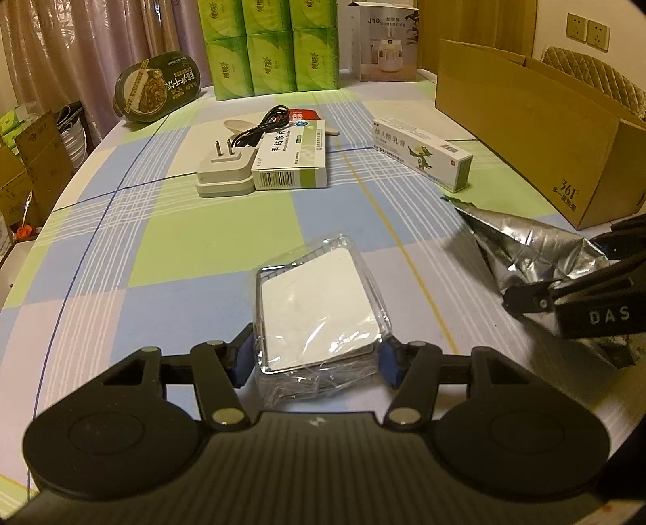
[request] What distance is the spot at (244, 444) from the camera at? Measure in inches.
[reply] 2.0 inches
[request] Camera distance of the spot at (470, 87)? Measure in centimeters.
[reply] 33.9 centimeters
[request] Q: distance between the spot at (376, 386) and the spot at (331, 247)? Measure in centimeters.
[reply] 7.9 centimeters
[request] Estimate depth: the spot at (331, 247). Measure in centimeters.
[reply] 16.5 centimeters
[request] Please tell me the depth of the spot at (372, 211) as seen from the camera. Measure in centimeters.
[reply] 25.6 centimeters
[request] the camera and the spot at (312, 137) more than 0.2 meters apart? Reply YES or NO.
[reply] YES
